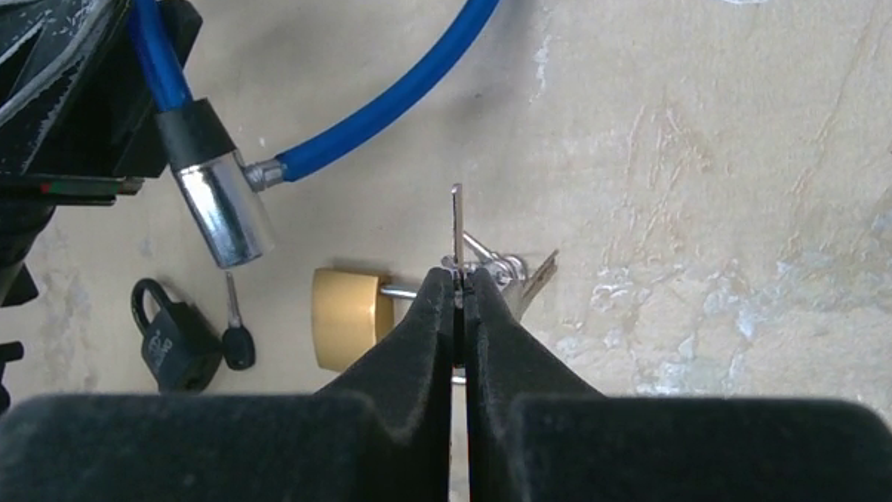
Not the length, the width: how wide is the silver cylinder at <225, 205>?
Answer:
2cm
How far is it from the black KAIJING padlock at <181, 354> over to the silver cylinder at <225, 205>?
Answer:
23cm
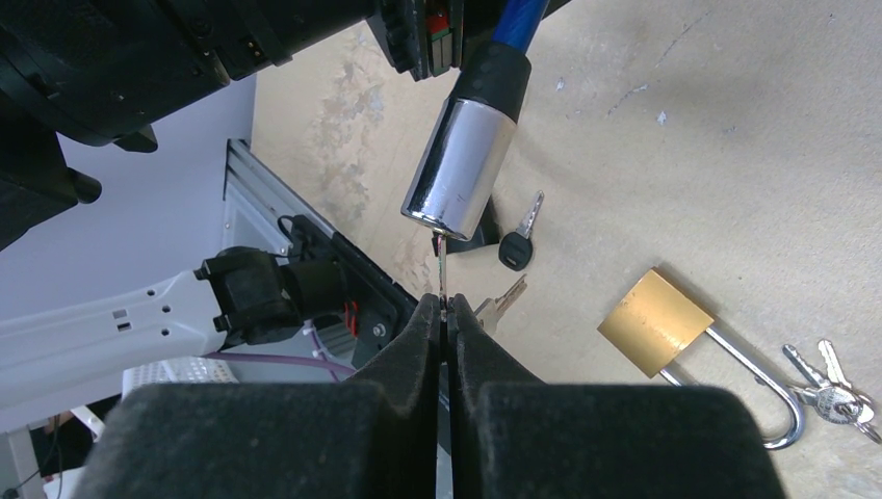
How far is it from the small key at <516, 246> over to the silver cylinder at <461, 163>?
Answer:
21cm
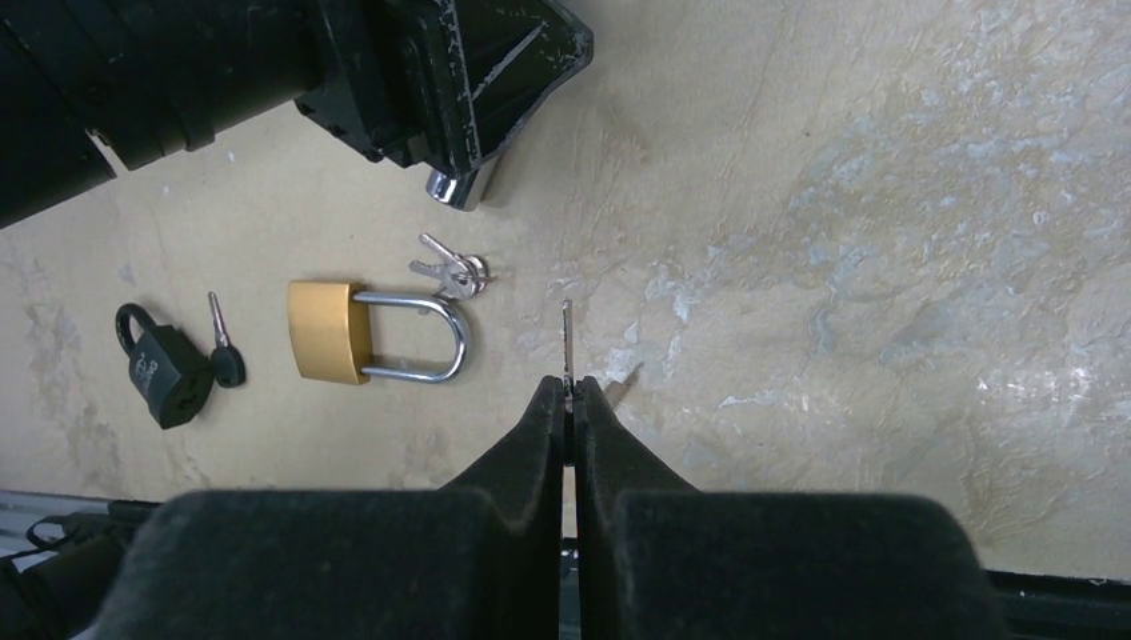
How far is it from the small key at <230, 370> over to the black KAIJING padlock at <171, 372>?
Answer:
4cm
